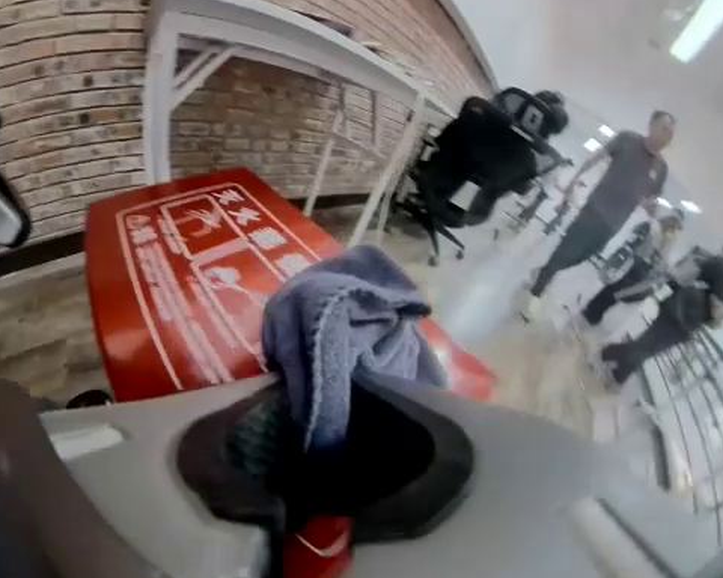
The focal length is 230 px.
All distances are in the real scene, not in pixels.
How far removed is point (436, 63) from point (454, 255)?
4.440 feet

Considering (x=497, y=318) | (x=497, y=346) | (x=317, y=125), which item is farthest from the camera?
(x=497, y=318)

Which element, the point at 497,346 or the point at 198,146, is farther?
the point at 497,346

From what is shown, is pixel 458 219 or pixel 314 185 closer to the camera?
pixel 314 185

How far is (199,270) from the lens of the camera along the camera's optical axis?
130mm

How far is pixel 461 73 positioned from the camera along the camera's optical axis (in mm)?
1279

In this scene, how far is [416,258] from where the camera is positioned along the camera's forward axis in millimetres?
1383

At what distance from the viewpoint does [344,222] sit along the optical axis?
1.37m

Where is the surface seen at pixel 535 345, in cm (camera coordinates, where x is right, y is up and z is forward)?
(106.3, -36.7, 124.4)

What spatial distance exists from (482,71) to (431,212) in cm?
167.4

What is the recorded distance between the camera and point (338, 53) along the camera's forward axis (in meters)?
0.27

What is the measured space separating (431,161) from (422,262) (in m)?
0.59

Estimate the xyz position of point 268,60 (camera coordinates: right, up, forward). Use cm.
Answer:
(-27.4, 71.0, 46.3)

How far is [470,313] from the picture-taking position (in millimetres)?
1199

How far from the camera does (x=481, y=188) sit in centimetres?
103.4

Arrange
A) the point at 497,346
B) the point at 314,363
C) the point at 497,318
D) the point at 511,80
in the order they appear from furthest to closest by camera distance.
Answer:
the point at 511,80 > the point at 497,318 > the point at 497,346 > the point at 314,363

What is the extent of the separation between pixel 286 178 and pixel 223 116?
45.7 centimetres

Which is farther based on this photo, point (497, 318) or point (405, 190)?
point (405, 190)

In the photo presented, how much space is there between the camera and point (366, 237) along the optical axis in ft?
4.37

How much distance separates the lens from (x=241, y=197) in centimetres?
19.4

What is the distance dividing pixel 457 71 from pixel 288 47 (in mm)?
1807

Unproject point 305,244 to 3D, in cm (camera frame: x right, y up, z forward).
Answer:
(-4.6, 3.6, 18.1)

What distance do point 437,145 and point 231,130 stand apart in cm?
102.1
